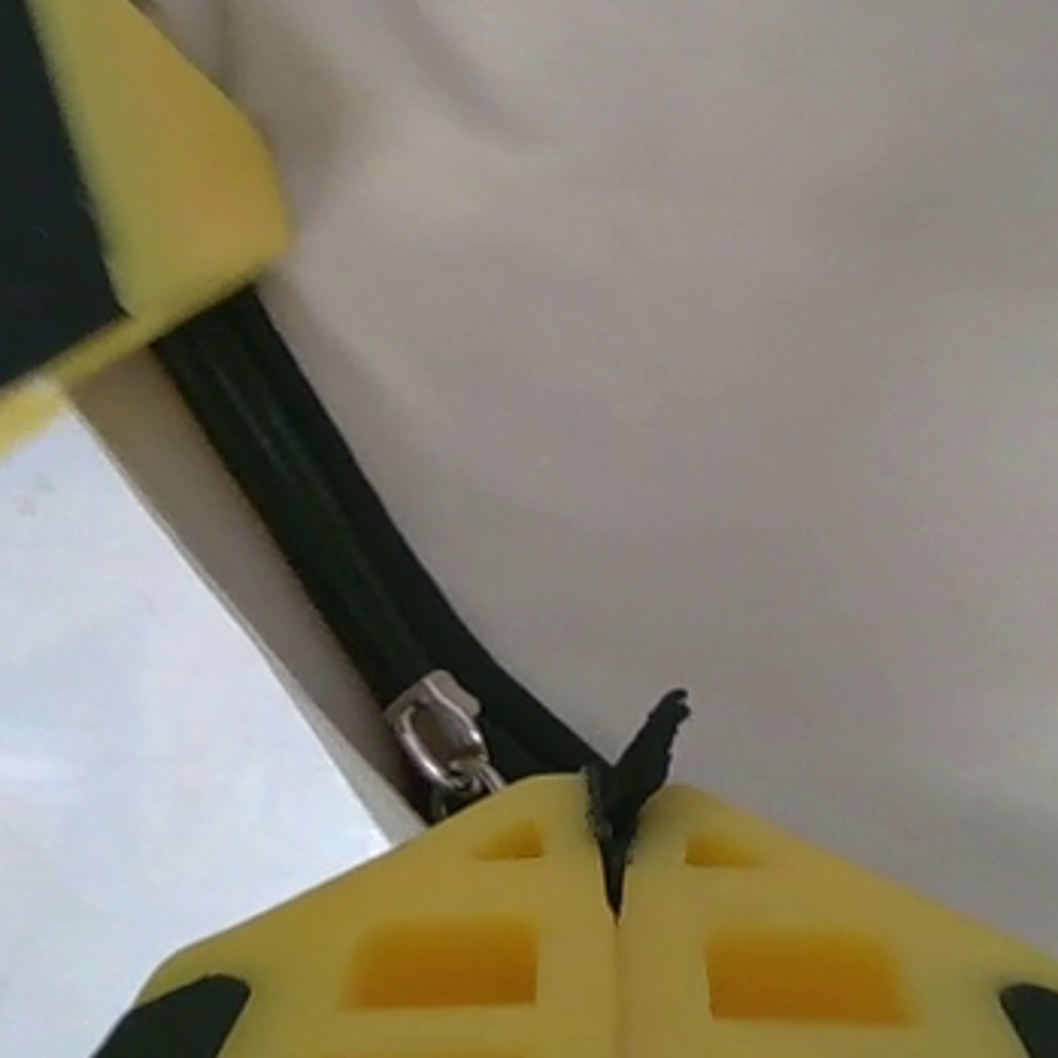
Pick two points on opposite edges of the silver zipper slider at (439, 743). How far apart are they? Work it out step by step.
Physical size: about 1.2 cm
Edges: (406, 760), (477, 725)
Size in pixels = sqrt((477 - 406)^2 + (760 - 725)^2) = 79 px
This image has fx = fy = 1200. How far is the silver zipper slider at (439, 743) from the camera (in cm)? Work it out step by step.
Depth = focal length * physical size / size in pixels = 1200 * 1.2 / 79 = 18.2 cm
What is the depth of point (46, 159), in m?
0.094
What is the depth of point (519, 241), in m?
0.164
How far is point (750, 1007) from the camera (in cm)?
7.2
